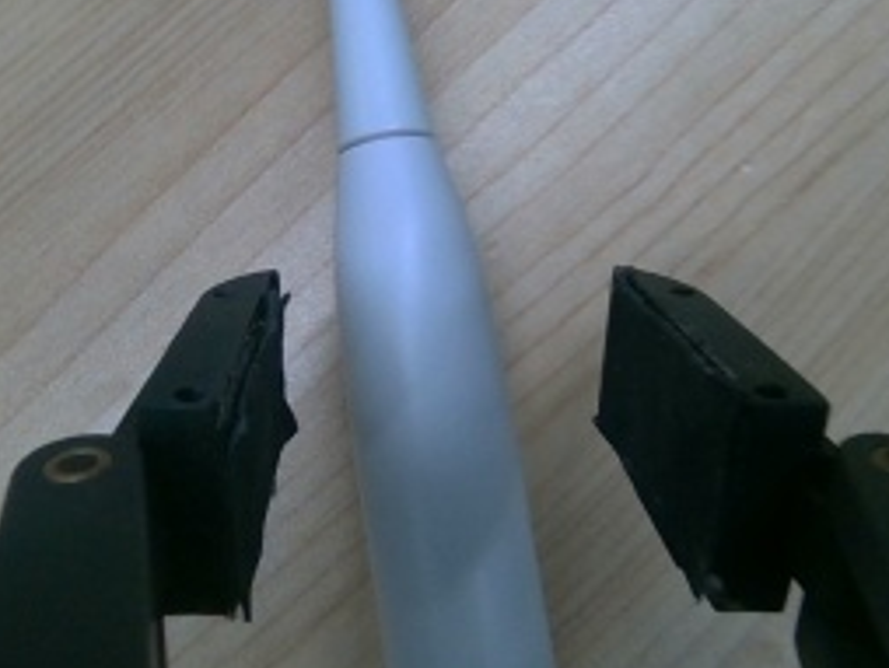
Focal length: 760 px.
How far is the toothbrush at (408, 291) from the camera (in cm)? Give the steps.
Real size ≈ 2.1 cm
Endpoints: (342, 302), (481, 280)
Apparent size = √((481 - 342)² + (302 - 280)²) = 141 px
Depth = focal length · real size / apparent size = 760 · 2.1 / 141 = 11.3 cm
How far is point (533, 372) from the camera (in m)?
0.129
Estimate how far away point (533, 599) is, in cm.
9.2
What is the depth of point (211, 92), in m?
0.140
